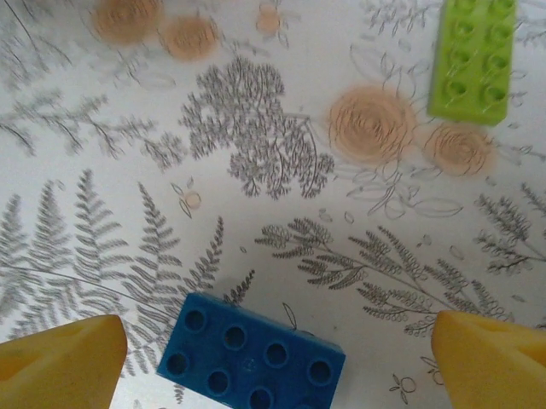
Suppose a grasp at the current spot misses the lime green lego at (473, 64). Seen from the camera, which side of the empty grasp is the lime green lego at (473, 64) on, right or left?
right

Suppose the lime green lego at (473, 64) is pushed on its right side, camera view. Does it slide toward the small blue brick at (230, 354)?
yes

